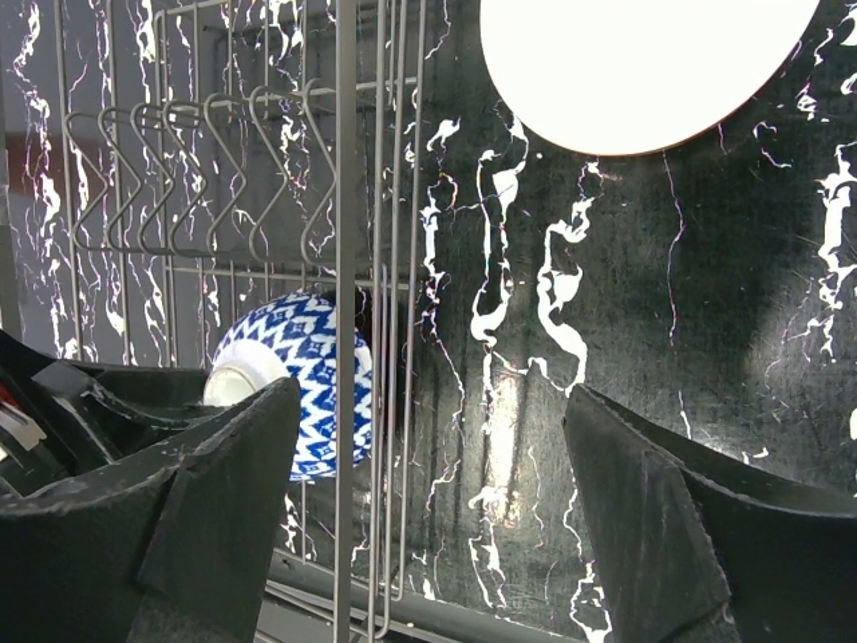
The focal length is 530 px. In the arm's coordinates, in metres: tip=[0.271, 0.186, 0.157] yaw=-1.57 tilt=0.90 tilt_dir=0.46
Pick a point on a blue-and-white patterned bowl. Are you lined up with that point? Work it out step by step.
Blue-and-white patterned bowl: pixel (287, 338)
Where the gripper would land if lowered vertically: (564, 341)
Error right in the picture ≈ -0.132 m
Error up in the picture ≈ 0.001 m
Picture right, in the arm's axes = (cos(yaw), sin(yaw)) = (cos(-1.57), sin(-1.57)) = (0.001, -1.000)
Picture up, in the arm's axes = (-sin(yaw), cos(yaw)) = (1.000, 0.001)
Move = error right × picture right + error up × picture up = -0.132 × (0.001, -1.000) + 0.001 × (1.000, 0.001) = (0.001, 0.132) m
Target = tip + move = (0.271, 0.186) + (0.001, 0.132) = (0.272, 0.318) m
Distance to move = √(0.001² + 0.132²) = 0.132 m
Lined up (within 0.02 m)? 0.132 ≥ 0.02, so no
